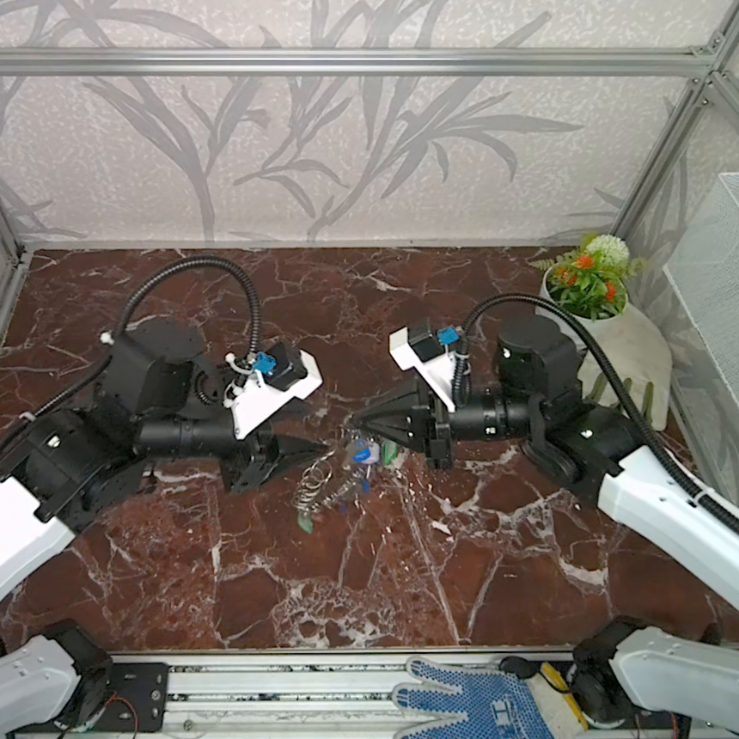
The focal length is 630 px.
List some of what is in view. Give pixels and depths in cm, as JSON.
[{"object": "blue dotted work glove", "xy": [530, 725], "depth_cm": 71.8}]
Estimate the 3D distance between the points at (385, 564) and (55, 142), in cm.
86.6
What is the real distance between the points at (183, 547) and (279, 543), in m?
0.132
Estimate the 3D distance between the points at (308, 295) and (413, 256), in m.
0.228
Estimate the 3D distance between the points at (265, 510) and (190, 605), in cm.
15.9
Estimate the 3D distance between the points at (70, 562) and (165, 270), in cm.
56.6
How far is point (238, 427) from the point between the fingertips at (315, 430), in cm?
10.2
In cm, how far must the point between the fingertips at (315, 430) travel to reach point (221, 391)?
10.5
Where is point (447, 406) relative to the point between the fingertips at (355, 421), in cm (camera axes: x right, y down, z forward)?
8.5, -2.5, -5.7
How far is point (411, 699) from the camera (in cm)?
75.0
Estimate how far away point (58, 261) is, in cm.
122.8
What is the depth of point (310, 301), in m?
1.167
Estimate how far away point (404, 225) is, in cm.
126.1
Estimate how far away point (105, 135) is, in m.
1.090
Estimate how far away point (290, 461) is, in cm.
60.9
